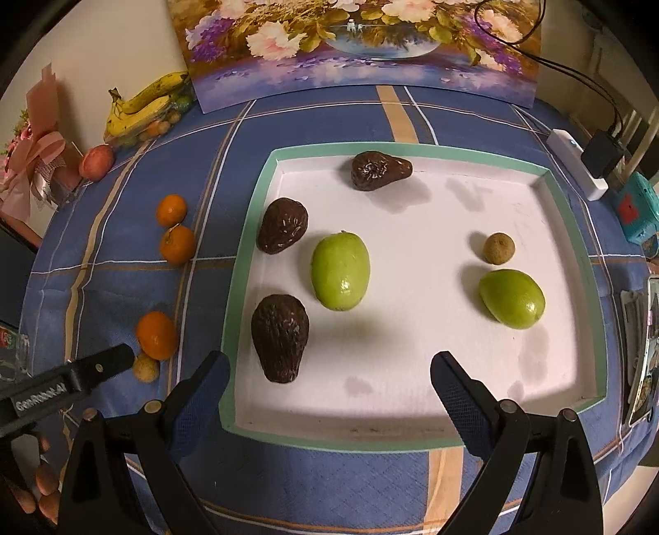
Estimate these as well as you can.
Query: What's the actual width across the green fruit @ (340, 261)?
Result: Approx. 3.6 centimeters.
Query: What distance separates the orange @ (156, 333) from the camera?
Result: Approx. 15.7 centimeters.
